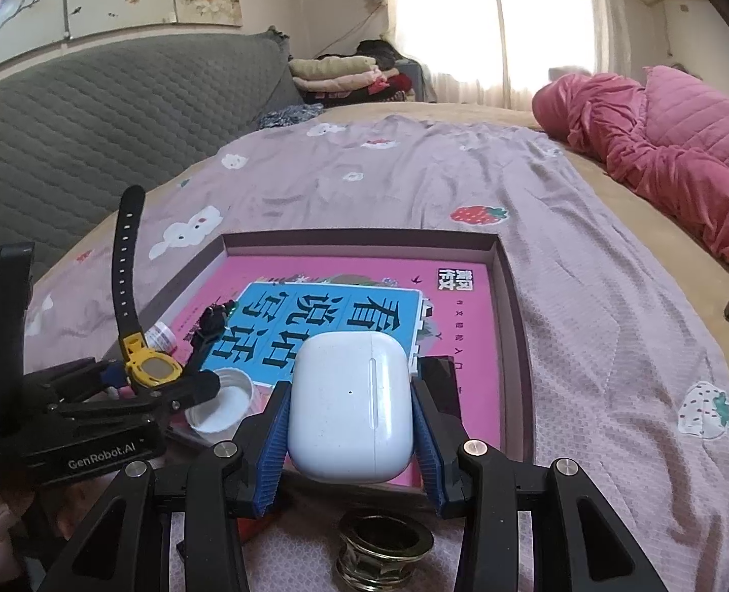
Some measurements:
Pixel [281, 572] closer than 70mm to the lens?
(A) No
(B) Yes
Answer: A
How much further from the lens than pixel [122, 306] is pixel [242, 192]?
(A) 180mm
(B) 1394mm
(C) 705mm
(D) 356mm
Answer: D
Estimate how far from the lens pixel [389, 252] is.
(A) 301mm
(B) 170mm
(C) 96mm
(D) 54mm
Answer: A
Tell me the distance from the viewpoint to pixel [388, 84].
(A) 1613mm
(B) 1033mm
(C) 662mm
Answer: A
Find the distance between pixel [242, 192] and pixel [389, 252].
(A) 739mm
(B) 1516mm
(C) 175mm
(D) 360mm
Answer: D
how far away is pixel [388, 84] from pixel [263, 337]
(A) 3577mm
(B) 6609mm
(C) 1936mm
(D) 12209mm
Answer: C
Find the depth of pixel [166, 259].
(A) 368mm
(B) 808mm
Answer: A
